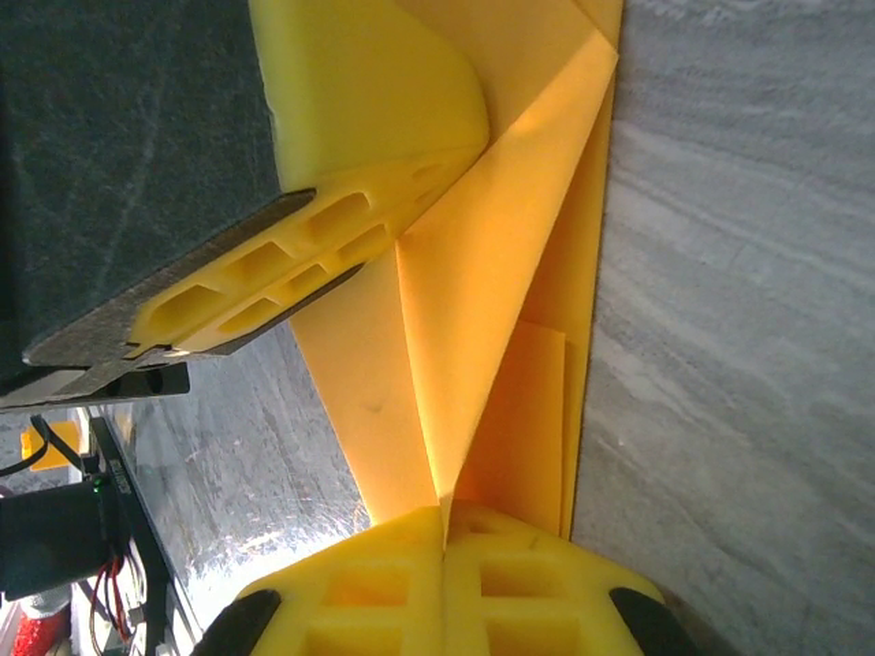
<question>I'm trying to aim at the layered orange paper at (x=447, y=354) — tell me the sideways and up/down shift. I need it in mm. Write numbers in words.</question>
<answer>right: one millimetre, then up: twenty-six millimetres</answer>
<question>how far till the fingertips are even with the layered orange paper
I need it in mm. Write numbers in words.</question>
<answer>sixteen millimetres</answer>
